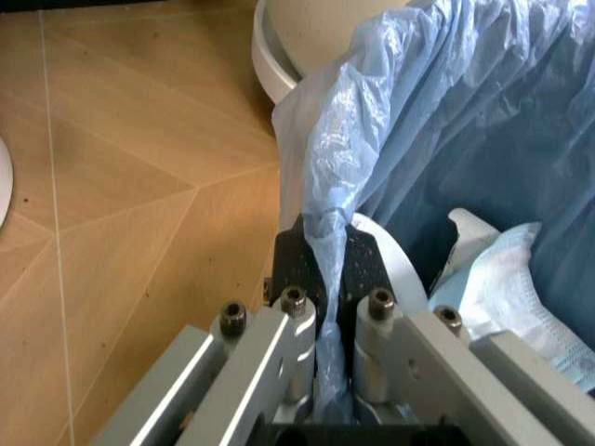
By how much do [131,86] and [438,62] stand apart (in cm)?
59.4

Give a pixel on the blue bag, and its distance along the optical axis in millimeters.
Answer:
(327, 150), 105 millimeters

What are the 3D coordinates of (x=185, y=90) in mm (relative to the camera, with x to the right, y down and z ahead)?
(-219, -199, 594)

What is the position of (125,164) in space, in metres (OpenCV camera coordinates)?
(-0.282, -0.074, 0.493)

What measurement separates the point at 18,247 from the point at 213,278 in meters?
0.263

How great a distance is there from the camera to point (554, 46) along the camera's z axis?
15.0 centimetres

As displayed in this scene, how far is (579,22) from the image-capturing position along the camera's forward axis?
148 millimetres

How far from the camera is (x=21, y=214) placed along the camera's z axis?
1.398 feet

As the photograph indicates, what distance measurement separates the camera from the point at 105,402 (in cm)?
34.9

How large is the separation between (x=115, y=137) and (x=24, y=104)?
0.159 metres

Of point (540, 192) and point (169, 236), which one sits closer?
point (540, 192)

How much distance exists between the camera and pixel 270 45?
0.526 metres

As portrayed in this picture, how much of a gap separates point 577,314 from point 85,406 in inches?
18.23

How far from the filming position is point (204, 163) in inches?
20.68

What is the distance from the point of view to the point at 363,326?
0.092 meters

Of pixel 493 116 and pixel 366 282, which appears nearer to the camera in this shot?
pixel 366 282

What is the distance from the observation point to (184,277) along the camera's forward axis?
1.414 ft

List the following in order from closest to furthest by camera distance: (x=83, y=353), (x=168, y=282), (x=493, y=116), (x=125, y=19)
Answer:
(x=493, y=116) < (x=83, y=353) < (x=168, y=282) < (x=125, y=19)
